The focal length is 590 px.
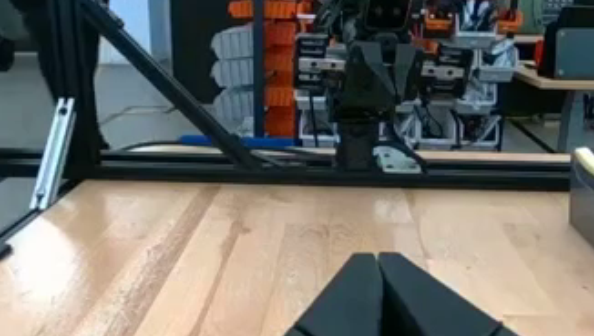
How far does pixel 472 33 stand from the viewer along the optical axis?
2.18 m

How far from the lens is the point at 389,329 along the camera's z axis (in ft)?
0.28

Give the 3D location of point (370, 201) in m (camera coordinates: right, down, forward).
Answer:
(0.090, 0.041, 0.711)

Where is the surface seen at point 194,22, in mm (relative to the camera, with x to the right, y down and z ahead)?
(-717, -1013, 4184)

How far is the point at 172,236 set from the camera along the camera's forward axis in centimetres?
60.6

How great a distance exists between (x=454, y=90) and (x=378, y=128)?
0.16 m

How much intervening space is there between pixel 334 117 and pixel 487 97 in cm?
162.4

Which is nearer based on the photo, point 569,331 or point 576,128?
point 569,331

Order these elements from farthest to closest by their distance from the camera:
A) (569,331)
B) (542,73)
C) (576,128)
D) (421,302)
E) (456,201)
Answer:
(576,128) > (542,73) > (456,201) > (569,331) > (421,302)

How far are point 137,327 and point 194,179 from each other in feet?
1.12

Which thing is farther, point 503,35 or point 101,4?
point 503,35

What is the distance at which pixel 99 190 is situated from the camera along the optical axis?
741mm

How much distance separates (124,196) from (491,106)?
5.854ft

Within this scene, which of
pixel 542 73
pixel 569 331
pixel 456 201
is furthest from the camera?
pixel 542 73

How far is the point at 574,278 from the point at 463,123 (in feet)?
6.11

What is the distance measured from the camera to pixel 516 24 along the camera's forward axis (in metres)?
2.23

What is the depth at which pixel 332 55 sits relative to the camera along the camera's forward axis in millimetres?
601

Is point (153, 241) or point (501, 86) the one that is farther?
point (501, 86)

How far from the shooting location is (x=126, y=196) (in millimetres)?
726

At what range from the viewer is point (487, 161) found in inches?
31.80

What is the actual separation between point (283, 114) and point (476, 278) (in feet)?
7.37

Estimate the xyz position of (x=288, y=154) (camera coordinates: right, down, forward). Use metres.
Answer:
(-0.011, -0.019, 0.835)

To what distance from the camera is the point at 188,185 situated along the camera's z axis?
0.77m
